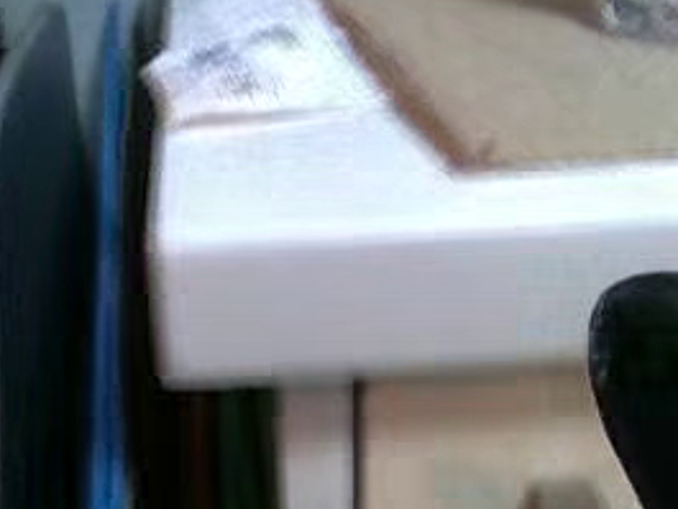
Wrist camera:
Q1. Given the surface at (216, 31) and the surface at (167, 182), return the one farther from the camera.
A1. Between the surface at (216, 31) and the surface at (167, 182), the one lying at greater depth is the surface at (216, 31).

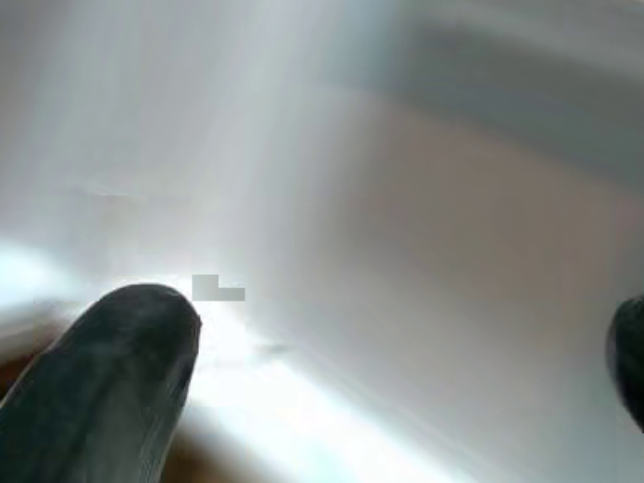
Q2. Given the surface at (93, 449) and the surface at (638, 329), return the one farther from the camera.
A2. Between the surface at (93, 449) and the surface at (638, 329), the one lying at greater depth is the surface at (638, 329).

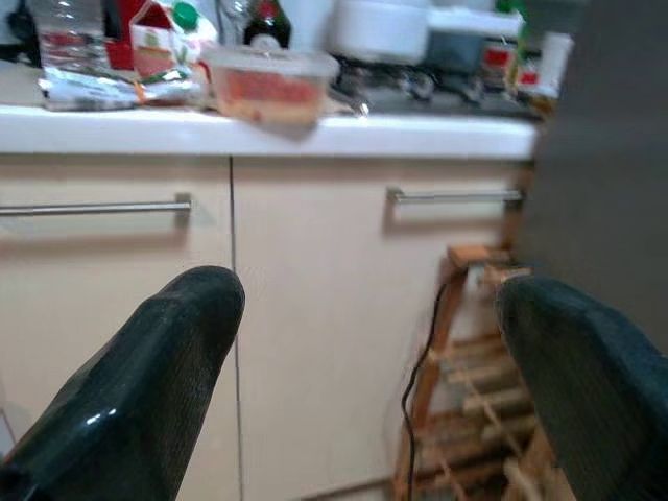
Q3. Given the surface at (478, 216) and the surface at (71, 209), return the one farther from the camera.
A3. Between the surface at (478, 216) and the surface at (71, 209), the one lying at greater depth is the surface at (478, 216).

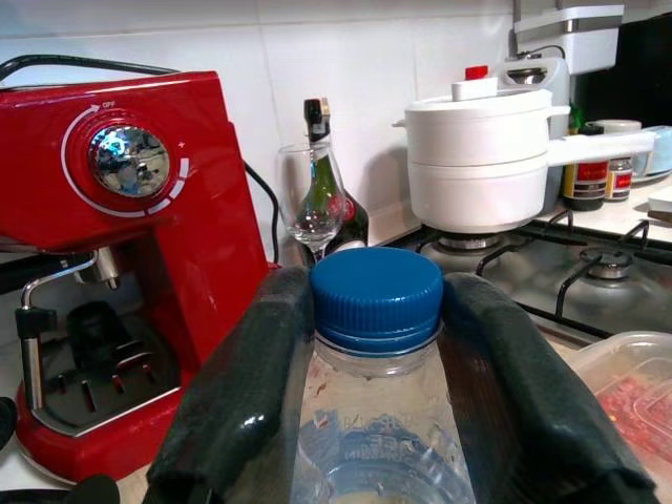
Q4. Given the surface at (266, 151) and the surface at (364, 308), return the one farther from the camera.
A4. Between the surface at (266, 151) and the surface at (364, 308), the one lying at greater depth is the surface at (266, 151).

